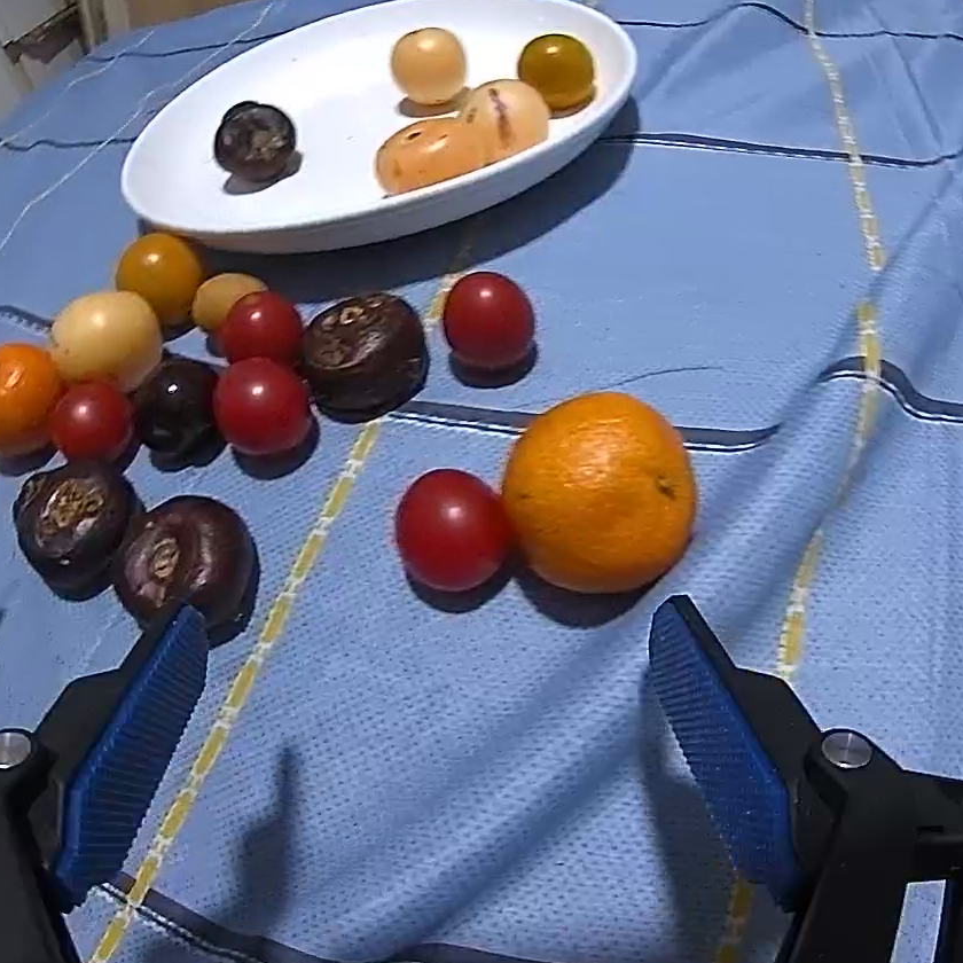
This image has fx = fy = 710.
In the camera image, which way should you move to go from the orange-yellow fruit @ (601, 476) toward the yellow fruit @ (104, 337), right or left?
Answer:
left
Which of the image's two halves, left or right, should you print if you want the yellow fruit @ (104, 337) in the print?
Answer:
left
Should a gripper that must stay clear of the red tomato @ (455, 539) avoid moving left from the orange-yellow fruit @ (601, 476), as seen by the camera?
Answer:
yes
